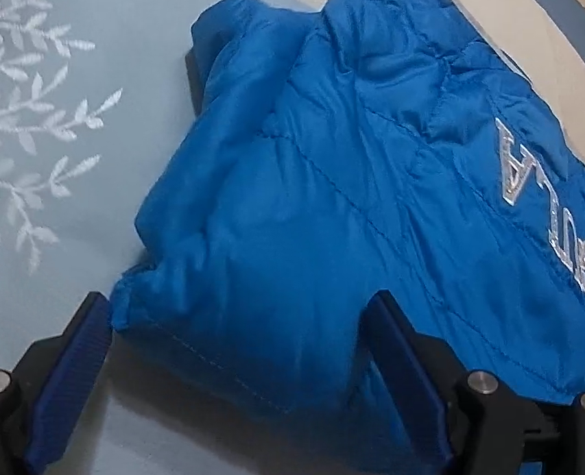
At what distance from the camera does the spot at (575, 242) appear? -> 22.6 centimetres
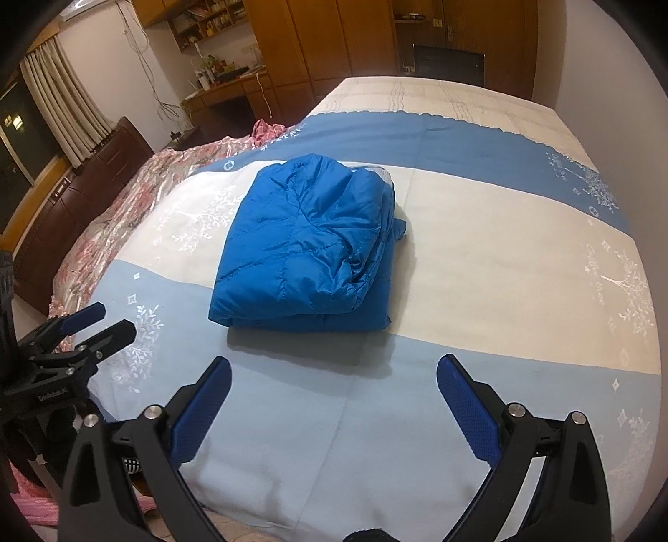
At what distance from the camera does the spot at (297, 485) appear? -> 21.4 centimetres
